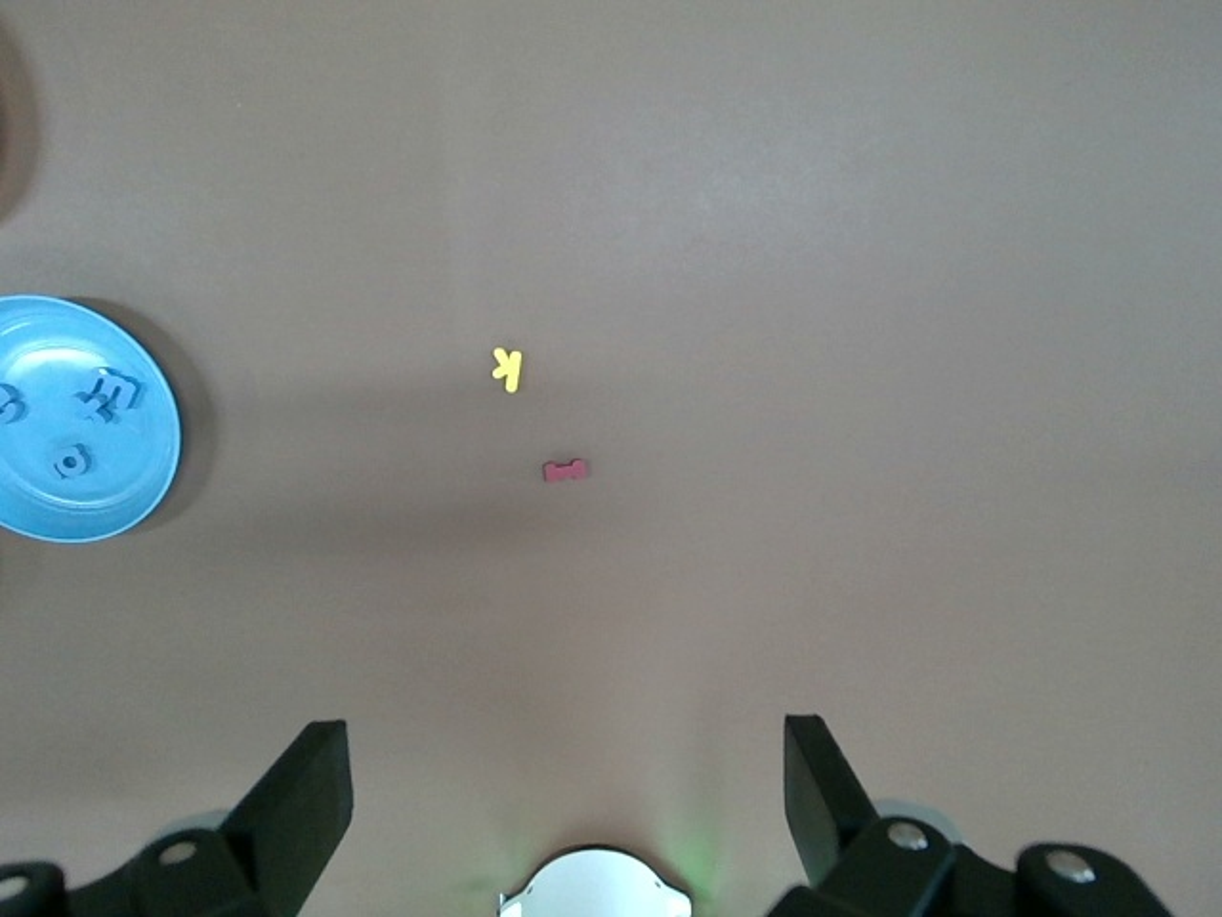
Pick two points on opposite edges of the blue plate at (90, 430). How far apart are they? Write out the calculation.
Actual size ≈ 18.5 cm
Edges: (90, 312), (90, 539)
Size in pixels = 539 − 312 = 227 px
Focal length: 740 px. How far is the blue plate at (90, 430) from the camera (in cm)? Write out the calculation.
Distance = focal length × actual size ÷ size in pixels = 740 × 18.5 ÷ 227 = 60.3 cm
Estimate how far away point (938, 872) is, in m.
0.096
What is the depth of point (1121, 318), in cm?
60.4
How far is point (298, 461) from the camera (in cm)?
61.6
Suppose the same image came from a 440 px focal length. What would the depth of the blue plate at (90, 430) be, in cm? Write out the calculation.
Distance = focal length × actual size ÷ size in pixels = 440 × 18.5 ÷ 227 = 35.9 cm
